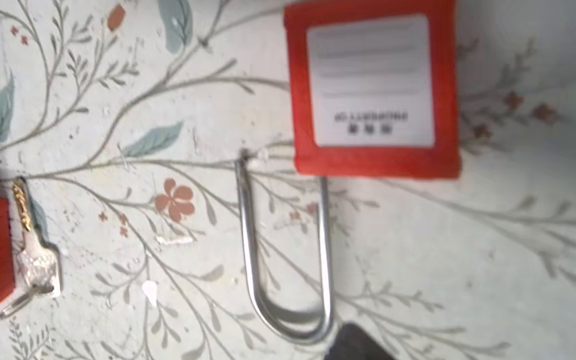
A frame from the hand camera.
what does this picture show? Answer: a red padlock with a white label and an open metal shackle lies on a floral-patterned surface, with a key and part of something red at the left edge.
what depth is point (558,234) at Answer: 5.9 inches
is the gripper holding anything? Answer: nothing that i can see
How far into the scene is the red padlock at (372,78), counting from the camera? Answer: 4.9 inches
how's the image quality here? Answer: it's a bit soft and blurry, but bright enough to make things out.
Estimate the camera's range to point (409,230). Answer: 6.2 inches
